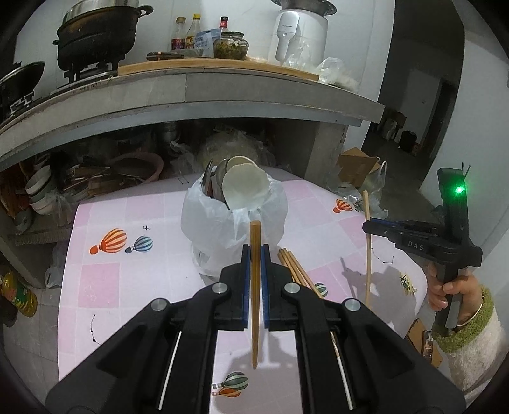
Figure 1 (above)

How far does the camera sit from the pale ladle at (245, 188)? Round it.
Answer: 26 centimetres
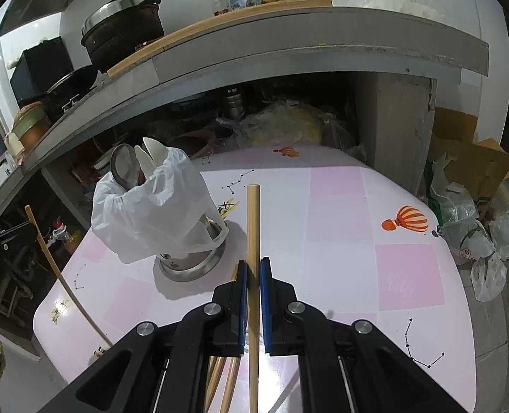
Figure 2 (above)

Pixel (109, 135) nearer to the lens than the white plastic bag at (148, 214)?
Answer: no
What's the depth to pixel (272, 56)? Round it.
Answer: 27 centimetres
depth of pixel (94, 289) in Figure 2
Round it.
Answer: 32 centimetres
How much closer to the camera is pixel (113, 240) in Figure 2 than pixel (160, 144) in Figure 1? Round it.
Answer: 54 centimetres
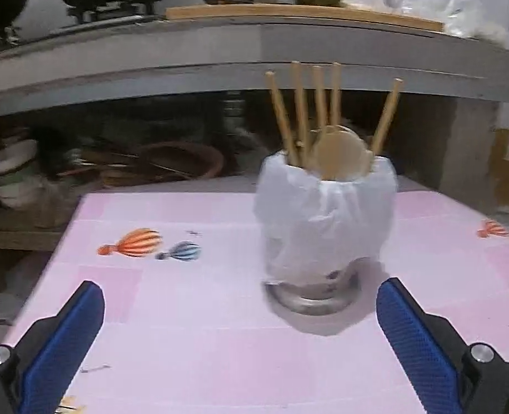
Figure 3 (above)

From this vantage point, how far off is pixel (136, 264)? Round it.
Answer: 44 centimetres
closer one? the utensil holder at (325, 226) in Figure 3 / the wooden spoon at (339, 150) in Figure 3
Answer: the utensil holder
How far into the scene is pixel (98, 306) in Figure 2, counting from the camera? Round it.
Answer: 29 centimetres
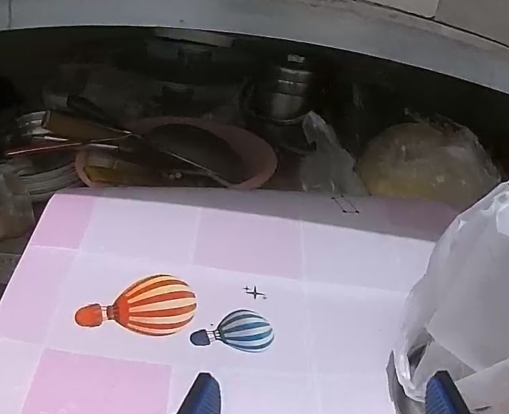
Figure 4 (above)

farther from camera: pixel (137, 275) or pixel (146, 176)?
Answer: pixel (146, 176)
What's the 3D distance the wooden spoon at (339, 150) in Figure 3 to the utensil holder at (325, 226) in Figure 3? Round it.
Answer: 9 centimetres
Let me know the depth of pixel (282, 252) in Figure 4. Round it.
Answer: 40 centimetres
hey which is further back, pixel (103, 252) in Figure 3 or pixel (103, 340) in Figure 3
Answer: pixel (103, 252) in Figure 3
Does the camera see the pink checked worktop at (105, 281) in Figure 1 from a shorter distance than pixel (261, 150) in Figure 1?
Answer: yes
